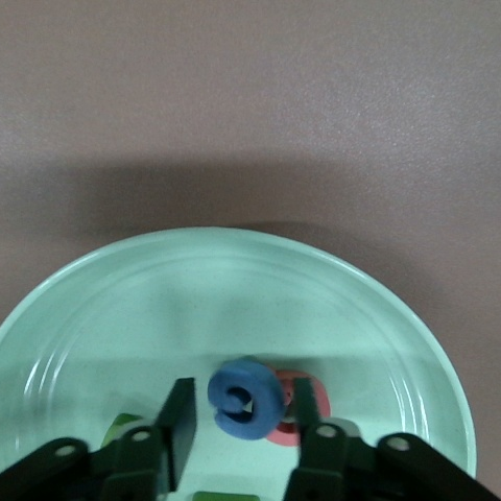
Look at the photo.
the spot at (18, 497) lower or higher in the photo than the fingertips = lower
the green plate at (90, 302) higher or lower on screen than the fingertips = higher
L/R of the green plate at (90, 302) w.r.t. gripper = left
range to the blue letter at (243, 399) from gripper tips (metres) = 0.011
